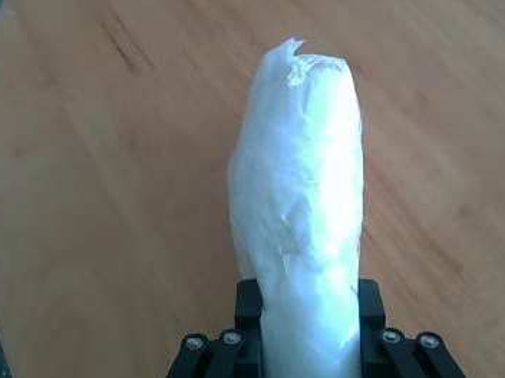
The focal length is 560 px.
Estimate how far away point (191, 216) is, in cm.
22.1
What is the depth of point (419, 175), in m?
0.223
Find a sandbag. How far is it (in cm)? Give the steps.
Location: (300, 206)
Edge pixels: (230, 218), (362, 218)
Apparent span = 362 - 230 = 132 px
Actual span ≈ 4.1 cm
Depth = focal length × actual span / apparent span = 560 × 4.1 / 132 = 17.4 cm
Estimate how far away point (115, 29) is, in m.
0.272
